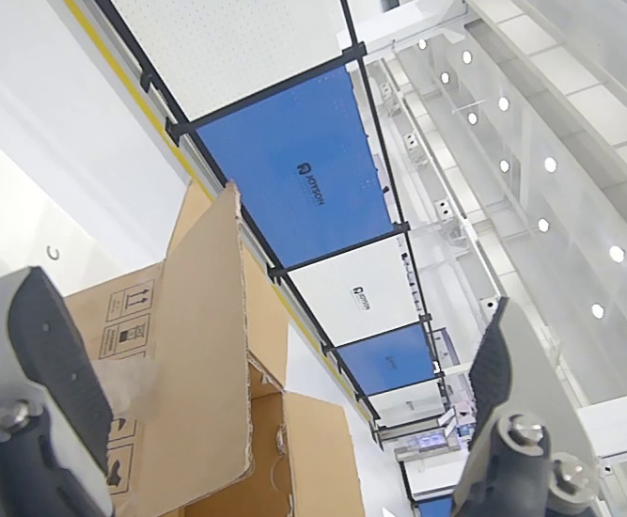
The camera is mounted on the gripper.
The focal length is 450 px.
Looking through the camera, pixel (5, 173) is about 46.5 cm away.
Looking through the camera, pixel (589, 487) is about 7.7 cm away.
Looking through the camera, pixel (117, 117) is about 210.3 cm away.
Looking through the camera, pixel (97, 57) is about 209.2 cm away.
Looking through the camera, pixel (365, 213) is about 347.5 cm away.
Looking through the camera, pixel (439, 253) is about 683.5 cm away.
